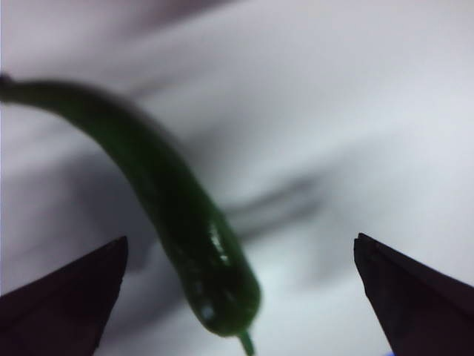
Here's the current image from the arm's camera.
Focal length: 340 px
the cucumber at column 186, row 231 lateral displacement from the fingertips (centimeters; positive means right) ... -2.6
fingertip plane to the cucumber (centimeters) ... 1.9
